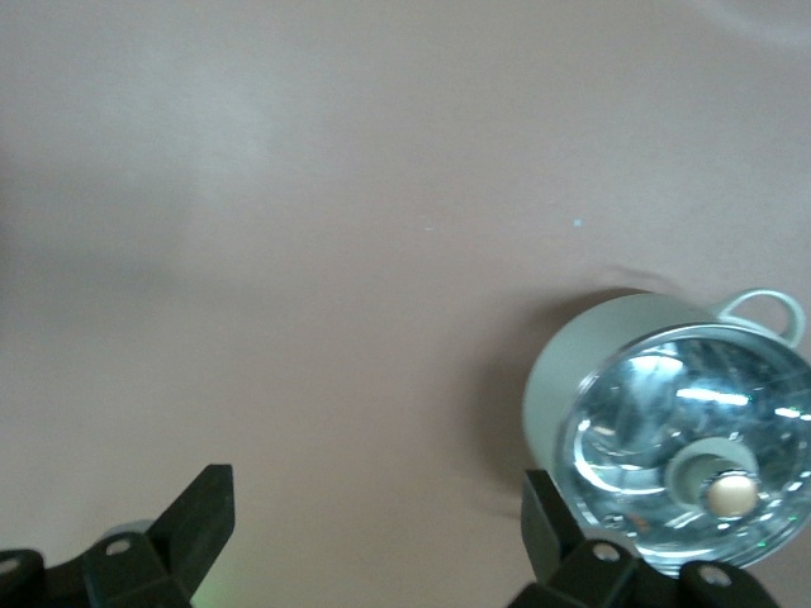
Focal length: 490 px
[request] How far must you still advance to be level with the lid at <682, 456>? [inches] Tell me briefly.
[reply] Around 8.7 inches to go.
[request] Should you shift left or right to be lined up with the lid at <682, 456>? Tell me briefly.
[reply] Looks like right.
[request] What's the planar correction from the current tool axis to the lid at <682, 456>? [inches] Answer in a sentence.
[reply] Shift 9.0 inches to the right and 3.0 inches down.
